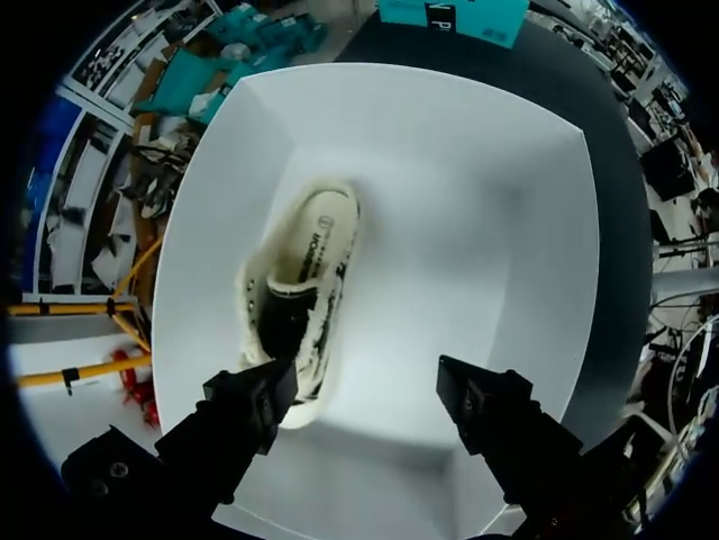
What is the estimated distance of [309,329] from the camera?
0.15 metres

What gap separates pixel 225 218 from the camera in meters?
0.20

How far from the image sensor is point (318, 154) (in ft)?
0.87

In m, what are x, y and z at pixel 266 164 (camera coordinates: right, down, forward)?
(-0.114, -0.128, 0.233)

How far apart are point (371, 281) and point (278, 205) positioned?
14.8 centimetres

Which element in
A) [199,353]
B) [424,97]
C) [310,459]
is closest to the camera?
[424,97]

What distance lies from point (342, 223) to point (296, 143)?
148mm

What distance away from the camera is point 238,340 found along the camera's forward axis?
250 millimetres

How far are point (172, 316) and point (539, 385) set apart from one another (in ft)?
0.95

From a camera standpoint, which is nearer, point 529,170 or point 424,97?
point 424,97

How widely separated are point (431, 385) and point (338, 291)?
153 mm

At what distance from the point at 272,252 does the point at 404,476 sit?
0.933ft

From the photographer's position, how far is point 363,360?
0.24 m

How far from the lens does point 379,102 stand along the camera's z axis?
166 mm

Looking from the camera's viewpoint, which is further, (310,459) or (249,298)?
(310,459)

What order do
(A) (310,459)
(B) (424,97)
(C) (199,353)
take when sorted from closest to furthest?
(B) (424,97)
(C) (199,353)
(A) (310,459)

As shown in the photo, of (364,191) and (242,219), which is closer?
(242,219)

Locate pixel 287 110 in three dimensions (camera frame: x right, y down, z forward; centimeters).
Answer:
(-8.3, -17.3, 19.4)

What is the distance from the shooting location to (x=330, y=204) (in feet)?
0.74

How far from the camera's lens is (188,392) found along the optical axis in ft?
0.52

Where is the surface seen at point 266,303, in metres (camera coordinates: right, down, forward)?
(-0.085, 0.022, 0.188)

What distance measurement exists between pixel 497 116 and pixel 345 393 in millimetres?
307

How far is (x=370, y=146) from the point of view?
9.62 inches
